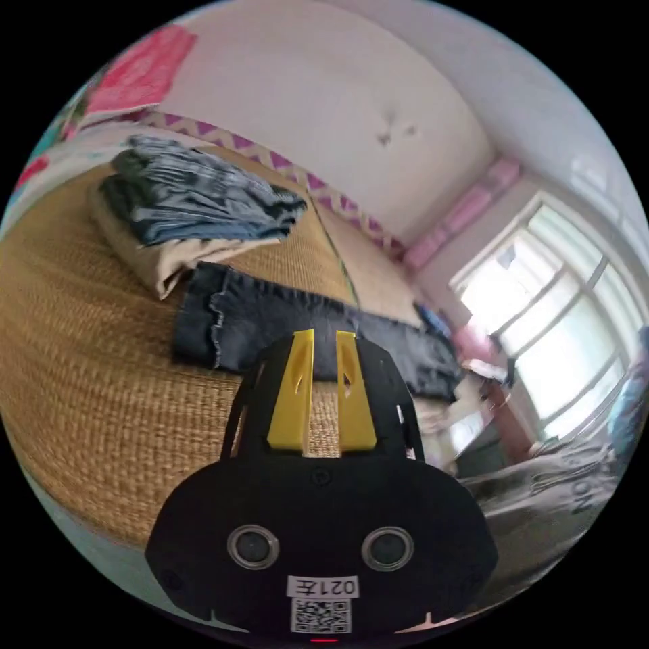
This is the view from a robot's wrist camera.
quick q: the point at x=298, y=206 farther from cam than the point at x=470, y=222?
No
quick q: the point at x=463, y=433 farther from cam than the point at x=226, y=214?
Yes
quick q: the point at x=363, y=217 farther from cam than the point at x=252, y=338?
Yes
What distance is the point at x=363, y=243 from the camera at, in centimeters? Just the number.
162.3
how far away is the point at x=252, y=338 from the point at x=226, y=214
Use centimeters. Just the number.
25.7
